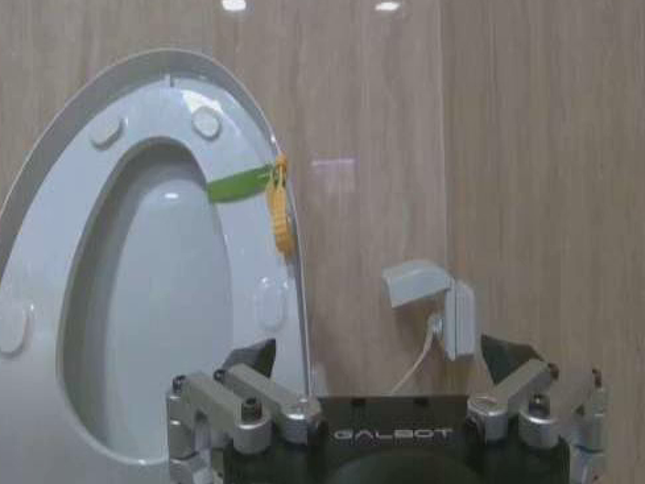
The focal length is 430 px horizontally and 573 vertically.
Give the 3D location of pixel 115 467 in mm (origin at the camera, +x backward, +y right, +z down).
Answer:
(-502, -229, 188)

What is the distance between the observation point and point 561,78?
0.47 m

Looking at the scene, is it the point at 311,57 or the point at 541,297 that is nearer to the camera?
the point at 541,297

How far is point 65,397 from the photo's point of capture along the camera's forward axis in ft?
1.73

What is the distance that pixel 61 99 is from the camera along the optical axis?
2.807ft

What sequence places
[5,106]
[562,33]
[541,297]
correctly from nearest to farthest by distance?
[562,33] → [541,297] → [5,106]

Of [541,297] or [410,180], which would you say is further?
[410,180]

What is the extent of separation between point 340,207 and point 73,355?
48.8cm

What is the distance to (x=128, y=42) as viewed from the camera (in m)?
0.86

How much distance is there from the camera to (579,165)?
0.44 m

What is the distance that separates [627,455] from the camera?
0.39 m

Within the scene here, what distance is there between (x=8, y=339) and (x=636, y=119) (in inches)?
26.75

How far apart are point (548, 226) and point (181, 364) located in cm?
49.7

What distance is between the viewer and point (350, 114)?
870 mm

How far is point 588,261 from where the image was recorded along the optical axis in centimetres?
43.3

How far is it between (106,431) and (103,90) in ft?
1.14

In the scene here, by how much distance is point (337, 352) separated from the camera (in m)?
0.86

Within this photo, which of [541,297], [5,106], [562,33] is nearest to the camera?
[562,33]

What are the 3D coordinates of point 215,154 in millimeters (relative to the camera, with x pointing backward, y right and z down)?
(-581, -141, -88)

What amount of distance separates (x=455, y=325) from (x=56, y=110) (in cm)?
81.2

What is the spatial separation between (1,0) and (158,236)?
22.21 inches

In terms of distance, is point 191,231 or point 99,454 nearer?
point 99,454

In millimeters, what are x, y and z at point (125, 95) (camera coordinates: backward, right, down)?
(-626, -277, -157)
